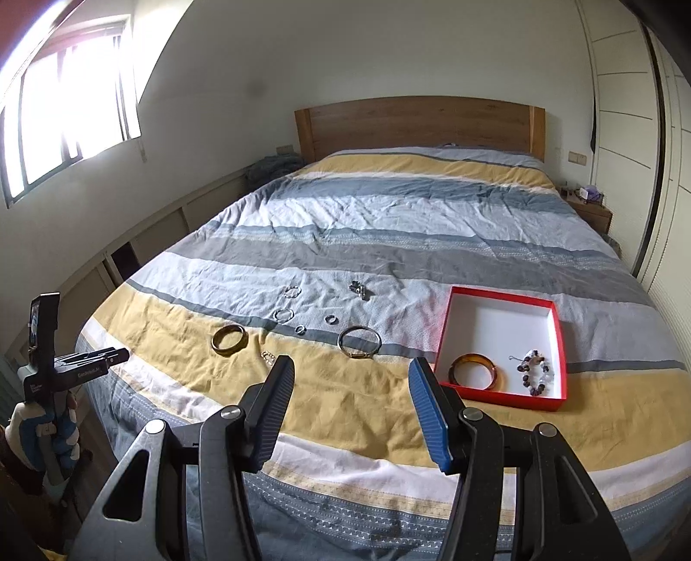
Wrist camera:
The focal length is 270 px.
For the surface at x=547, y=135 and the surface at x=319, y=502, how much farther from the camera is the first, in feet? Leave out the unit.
3.4

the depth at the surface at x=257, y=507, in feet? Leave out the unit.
0.7

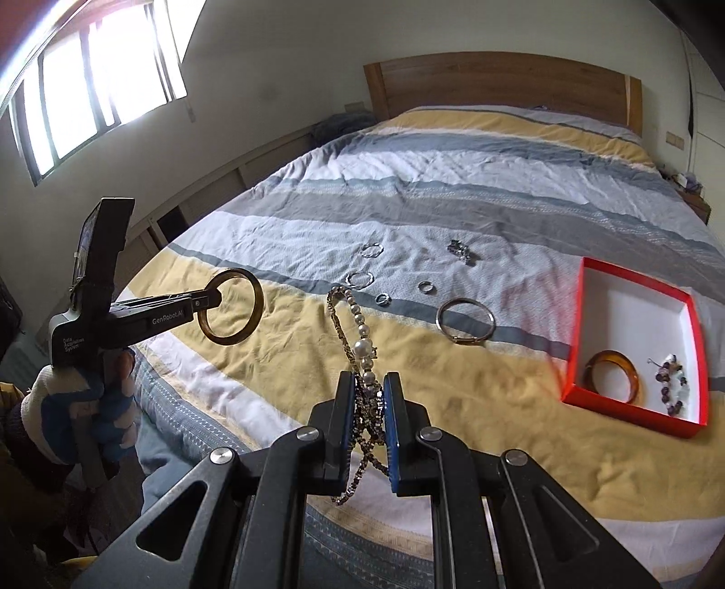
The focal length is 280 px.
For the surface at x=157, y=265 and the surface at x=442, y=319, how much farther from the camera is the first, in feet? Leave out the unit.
1.0

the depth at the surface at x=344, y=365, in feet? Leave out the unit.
1.0

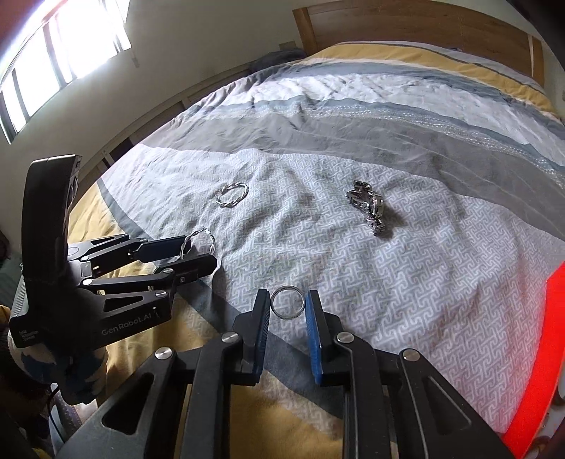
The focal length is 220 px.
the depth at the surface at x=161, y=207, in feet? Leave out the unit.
0.9

